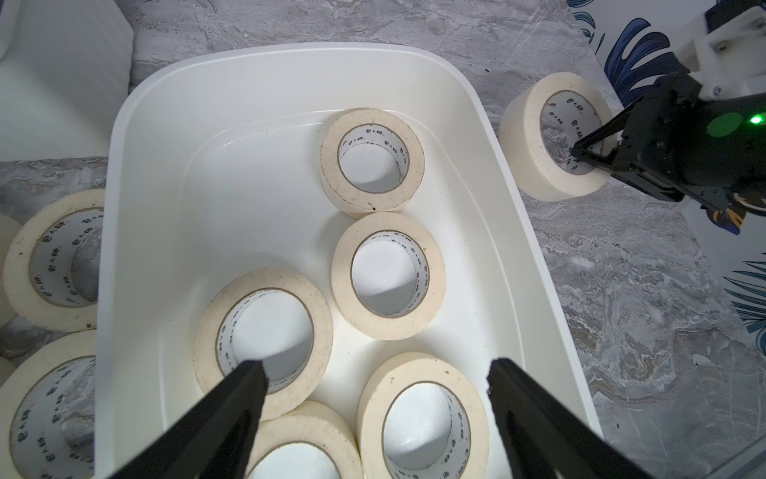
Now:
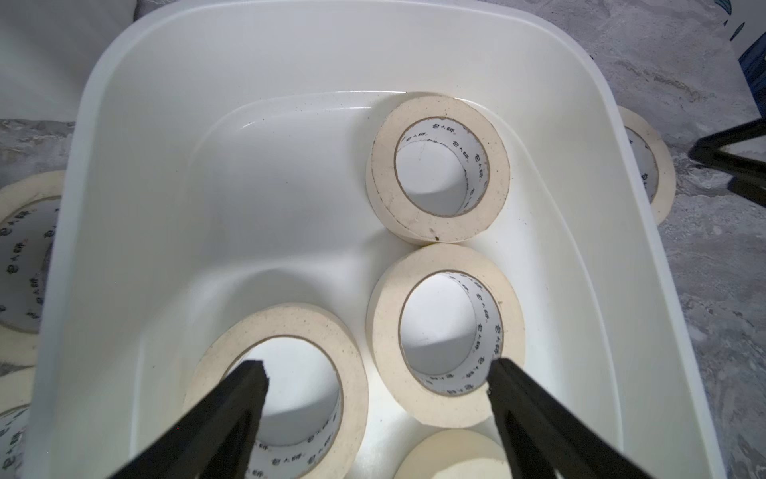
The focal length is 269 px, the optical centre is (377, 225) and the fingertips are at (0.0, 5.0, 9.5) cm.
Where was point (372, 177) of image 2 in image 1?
[322, 171]
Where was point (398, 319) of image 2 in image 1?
[350, 268]
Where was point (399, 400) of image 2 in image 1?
[355, 325]
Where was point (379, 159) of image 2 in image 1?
[326, 158]
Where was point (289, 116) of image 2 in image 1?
[257, 136]
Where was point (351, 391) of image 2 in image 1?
[319, 322]
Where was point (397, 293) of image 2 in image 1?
[347, 249]
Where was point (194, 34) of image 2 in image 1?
[184, 87]
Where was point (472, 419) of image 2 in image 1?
[410, 332]
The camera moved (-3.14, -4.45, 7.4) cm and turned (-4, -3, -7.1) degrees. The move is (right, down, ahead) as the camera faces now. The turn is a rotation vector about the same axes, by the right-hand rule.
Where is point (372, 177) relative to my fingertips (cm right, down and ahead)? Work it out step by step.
Same point in image 1: (322, 171)
Lens distortion: small, but non-square pixels can throw off triangulation
Depth by eye ~ 20.7 cm
Right of the camera ~ -0.3 cm
Down from the camera ~ -3.5 cm
Offset = (right, down, depth) - fingertips = (-0.3, -3.5, 20.7) - (0.0, 5.0, 9.5) = (-0.3, -8.5, 11.2) cm
Between the fingers? no
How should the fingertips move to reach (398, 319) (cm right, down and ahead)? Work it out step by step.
Same point in image 1: (350, 268)
Lens distortion: small
Without the rotation = (350, 268) rotated by (4, 3, 7.1) degrees = (360, 246)
Parallax in y = 246 - 319 = -73 px
Pixels from centre = 246 - 225 = 21 px
Depth = (focal length * move down - pixels from centre * move ahead) / parallax = (269 * (-4.45) - 21 * 7.4) / (-73) = (-1197.05 - 155.4) / (-73) = -1352.45 / (-73) = 18.5 cm
Right of the camera ~ 1.5 cm
Down from the camera ~ 6.2 cm
Offset = (right, down, depth) - fingertips = (1.5, 6.2, 18.5) - (0.0, 5.0, 9.5) = (1.5, 1.2, 9.0) cm
Between the fingers? no
